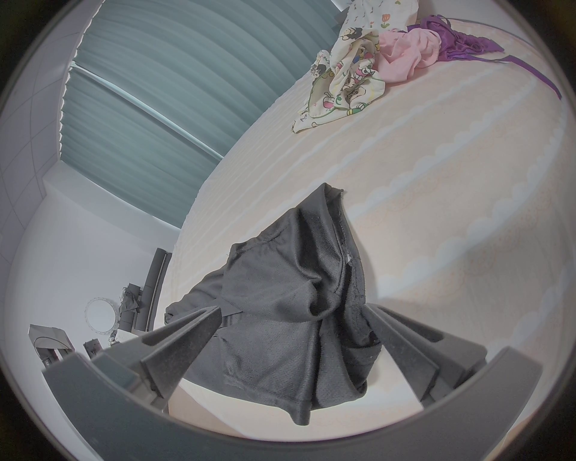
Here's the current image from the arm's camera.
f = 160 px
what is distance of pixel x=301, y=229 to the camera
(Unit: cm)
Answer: 16.2 cm
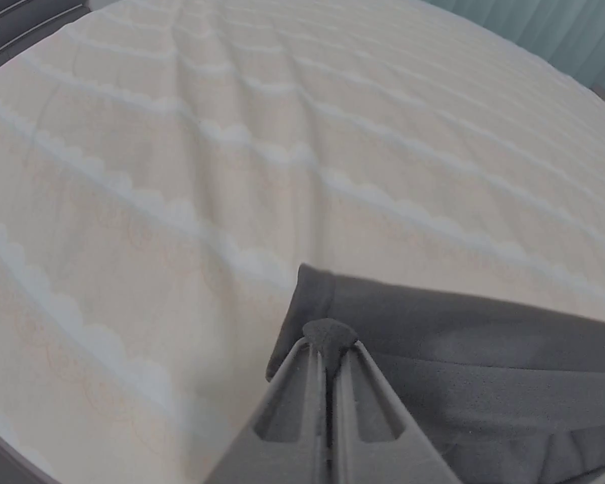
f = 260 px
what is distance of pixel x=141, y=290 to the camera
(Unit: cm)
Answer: 12.0 cm
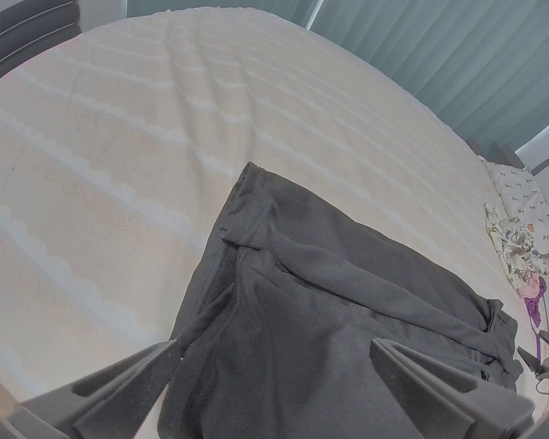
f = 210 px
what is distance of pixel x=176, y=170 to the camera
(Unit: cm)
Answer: 17.3 cm
